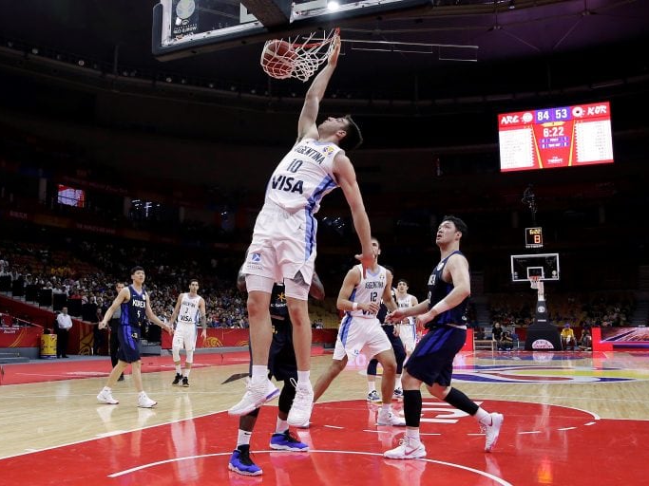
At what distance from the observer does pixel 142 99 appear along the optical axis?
112ft

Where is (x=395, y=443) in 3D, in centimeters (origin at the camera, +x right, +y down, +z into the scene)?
(62, 176, 507)

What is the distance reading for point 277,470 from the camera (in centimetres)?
392

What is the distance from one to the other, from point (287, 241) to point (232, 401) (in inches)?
201

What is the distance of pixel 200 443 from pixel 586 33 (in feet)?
93.7

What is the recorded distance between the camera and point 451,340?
4751mm

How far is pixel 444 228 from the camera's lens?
5098mm

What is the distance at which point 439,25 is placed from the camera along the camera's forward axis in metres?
24.9

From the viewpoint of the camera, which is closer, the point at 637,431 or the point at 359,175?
the point at 637,431

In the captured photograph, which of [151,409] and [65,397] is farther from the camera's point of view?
[65,397]

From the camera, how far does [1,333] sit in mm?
17073

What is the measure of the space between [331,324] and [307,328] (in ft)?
102

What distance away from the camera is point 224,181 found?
1491 inches

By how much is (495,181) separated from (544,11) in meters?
14.6

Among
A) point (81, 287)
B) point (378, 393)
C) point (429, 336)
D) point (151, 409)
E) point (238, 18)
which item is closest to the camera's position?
point (429, 336)

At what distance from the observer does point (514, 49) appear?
29.0m

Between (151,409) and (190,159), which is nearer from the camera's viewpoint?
(151,409)

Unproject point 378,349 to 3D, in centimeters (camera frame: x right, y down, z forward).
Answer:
(61, 121, 656)

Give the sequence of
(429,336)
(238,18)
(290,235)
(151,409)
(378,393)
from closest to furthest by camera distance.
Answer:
(290,235) → (429,336) → (238,18) → (151,409) → (378,393)

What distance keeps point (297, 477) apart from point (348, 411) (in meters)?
3.45

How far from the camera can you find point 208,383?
11.6 meters

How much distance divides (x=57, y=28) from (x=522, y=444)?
27.7m

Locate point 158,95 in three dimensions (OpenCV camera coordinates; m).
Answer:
(-8.44, -7.51, 29.71)
